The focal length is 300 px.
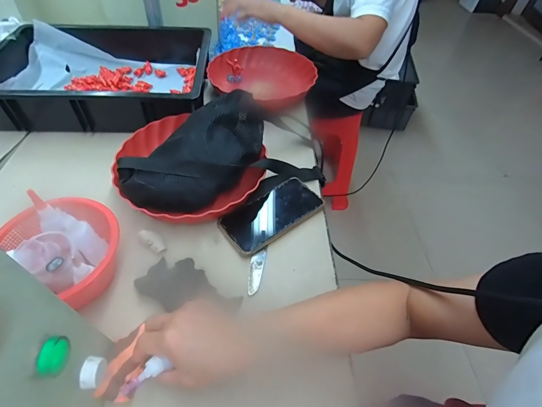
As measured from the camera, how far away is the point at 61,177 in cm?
54.1

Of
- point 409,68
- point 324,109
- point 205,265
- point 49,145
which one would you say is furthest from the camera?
point 409,68

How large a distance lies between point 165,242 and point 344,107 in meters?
0.803

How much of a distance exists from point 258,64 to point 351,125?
47.7 centimetres

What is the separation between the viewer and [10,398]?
0.184 meters

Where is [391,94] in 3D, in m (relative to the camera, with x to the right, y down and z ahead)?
(0.587, -0.536, 1.548)

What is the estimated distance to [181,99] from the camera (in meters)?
0.527

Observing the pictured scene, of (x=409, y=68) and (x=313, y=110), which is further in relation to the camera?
(x=409, y=68)

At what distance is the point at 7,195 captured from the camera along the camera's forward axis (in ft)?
1.581

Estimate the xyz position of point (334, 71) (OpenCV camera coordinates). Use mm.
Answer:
(186, -390, 917)

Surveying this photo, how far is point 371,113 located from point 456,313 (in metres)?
1.484

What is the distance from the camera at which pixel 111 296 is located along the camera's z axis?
0.376m

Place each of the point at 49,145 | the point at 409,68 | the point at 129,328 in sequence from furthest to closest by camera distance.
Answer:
the point at 409,68 → the point at 49,145 → the point at 129,328

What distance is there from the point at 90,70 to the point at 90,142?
25.9 cm

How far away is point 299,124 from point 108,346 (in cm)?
47.2

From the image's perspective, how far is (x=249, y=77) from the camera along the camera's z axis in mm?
746

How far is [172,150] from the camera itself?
1.440ft

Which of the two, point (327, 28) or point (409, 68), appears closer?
point (327, 28)

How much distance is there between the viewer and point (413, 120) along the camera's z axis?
183.3cm

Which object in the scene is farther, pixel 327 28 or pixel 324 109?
pixel 324 109

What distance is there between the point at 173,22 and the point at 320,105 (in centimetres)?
50.7

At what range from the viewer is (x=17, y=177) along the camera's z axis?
49.8 cm

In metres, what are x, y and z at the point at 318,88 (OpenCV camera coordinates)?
(0.143, -0.357, 0.956)
